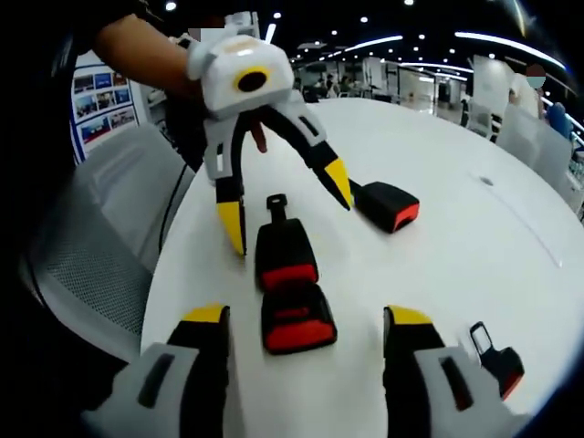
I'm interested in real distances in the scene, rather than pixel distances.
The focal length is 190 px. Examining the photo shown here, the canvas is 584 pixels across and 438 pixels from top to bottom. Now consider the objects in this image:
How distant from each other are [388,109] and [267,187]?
95.4cm

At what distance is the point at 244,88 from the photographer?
11.8cm

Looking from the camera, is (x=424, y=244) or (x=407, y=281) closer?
(x=407, y=281)

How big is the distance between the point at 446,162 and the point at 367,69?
6.121 metres

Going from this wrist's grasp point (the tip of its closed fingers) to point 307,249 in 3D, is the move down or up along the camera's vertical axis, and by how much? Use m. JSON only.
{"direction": "up", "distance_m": 0.041}

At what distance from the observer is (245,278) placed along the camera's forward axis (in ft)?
0.584

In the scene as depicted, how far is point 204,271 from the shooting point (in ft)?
0.620

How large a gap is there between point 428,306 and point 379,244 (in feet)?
0.274

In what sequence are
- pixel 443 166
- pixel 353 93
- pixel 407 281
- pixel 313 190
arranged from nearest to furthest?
pixel 407 281 < pixel 313 190 < pixel 443 166 < pixel 353 93

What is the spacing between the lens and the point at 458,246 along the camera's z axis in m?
0.165

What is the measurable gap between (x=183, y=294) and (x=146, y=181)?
0.853 feet

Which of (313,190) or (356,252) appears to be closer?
(356,252)

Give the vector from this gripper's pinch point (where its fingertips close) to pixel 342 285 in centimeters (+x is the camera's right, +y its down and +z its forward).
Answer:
(3.4, -0.8, 3.5)

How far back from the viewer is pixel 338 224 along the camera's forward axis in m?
0.218

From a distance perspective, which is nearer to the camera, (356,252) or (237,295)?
(237,295)

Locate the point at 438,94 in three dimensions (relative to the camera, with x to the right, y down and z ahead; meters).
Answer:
(3.891, -3.614, 3.368)

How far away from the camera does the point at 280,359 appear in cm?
11.7

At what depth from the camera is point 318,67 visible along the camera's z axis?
14.567ft

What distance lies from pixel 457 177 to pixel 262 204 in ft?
1.206

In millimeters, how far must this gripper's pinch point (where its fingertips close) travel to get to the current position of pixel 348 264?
71

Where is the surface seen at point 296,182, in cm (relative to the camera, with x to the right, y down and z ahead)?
(-0.4, -6.7, 30.5)

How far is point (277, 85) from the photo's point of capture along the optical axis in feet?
0.419

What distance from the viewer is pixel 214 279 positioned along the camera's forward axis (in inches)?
7.09

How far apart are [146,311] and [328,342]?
0.196 metres

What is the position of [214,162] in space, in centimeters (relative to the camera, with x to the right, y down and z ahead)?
(-7.6, -5.5, 15.7)

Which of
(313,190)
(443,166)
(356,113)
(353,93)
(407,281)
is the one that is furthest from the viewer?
(353,93)

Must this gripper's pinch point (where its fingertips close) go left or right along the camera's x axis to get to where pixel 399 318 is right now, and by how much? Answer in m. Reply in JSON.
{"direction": "right", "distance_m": 0.050}
